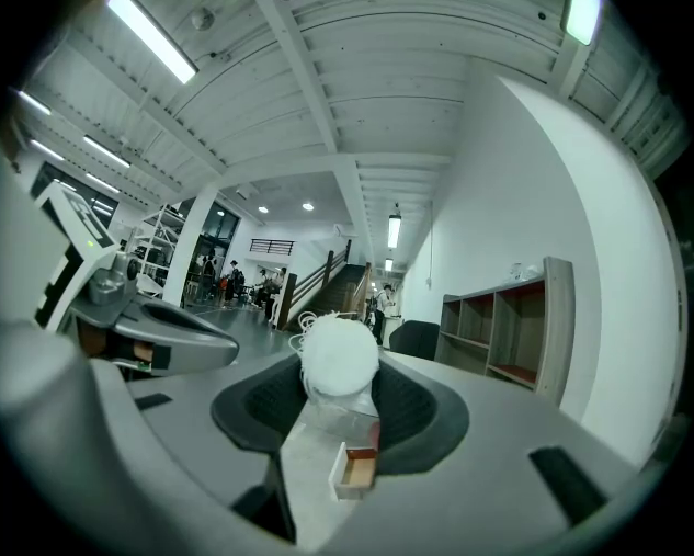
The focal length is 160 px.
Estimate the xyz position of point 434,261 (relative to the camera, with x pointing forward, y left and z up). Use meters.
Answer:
(1.937, -1.110, 0.204)

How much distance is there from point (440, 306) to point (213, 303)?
17.224 ft

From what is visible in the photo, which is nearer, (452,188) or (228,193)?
(452,188)

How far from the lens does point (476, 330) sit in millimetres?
733

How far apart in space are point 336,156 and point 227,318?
3.542 meters

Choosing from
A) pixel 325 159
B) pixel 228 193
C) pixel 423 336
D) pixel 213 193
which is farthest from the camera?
pixel 228 193

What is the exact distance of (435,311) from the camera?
164.7 cm

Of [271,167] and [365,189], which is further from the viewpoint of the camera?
[365,189]

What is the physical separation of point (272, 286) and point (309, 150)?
3.654 metres

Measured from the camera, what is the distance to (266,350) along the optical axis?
2053 millimetres

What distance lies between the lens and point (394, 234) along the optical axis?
2802mm

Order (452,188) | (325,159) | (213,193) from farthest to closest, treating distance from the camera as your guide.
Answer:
(213,193), (325,159), (452,188)

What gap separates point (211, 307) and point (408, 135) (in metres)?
4.956

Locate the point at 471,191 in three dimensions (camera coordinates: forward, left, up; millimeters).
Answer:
(928, -898, 613)

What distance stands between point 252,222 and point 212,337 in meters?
7.226

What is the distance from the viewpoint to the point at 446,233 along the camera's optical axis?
1530mm

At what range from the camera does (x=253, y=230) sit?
593.1 cm

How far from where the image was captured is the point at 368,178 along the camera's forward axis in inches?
81.77

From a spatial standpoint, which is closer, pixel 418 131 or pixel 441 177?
pixel 418 131

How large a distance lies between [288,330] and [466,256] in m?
3.455

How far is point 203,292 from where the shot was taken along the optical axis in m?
4.194

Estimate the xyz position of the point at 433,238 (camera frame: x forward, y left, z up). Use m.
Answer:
(2.060, -1.182, 0.533)

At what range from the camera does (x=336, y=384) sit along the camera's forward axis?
7.6 centimetres
